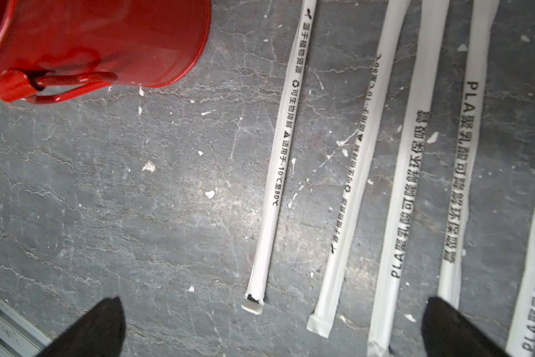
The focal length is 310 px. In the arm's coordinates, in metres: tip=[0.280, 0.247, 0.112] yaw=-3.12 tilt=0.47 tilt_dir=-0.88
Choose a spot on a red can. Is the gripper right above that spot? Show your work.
Red can: pixel (98, 14)
Going straight down, the gripper lands at: (328, 206)
Offset right in the picture ≈ -0.080 m
Offset up in the picture ≈ 0.092 m
Picture right, in the arm's axes = (cos(yaw), sin(yaw)) = (cos(-3.12), sin(-3.12)) = (-1.000, -0.022)
Picture up, in the arm's axes = (-sin(yaw), cos(yaw)) = (0.022, -1.000)
Move = offset right × picture right + offset up × picture up = -0.080 × (-1.000, -0.022) + 0.092 × (0.022, -1.000) = (0.082, -0.090) m
Goal = tip + move = (0.280, 0.247) + (0.082, -0.090) = (0.362, 0.157) m
Length of the move = √(0.082² + (-0.090)²) = 0.122 m
Lined up (within 0.02 m)? 0.122 ≥ 0.02, so no
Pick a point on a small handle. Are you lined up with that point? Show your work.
Small handle: pixel (42, 82)
Going straight down, the gripper lands at: (328, 206)
Offset right in the picture ≈ -0.100 m
Offset up in the picture ≈ 0.066 m
Picture right, in the arm's axes = (cos(yaw), sin(yaw)) = (cos(-3.12), sin(-3.12)) = (-1.000, -0.022)
Picture up, in the arm's axes = (-sin(yaw), cos(yaw)) = (0.022, -1.000)
Move = offset right × picture right + offset up × picture up = -0.100 × (-1.000, -0.022) + 0.066 × (0.022, -1.000) = (0.101, -0.064) m
Goal = tip + move = (0.280, 0.247) + (0.101, -0.064) = (0.381, 0.183) m
Length of the move = √(0.101² + (-0.064)²) = 0.120 m
Lined up (within 0.02 m)? 0.120 ≥ 0.02, so no
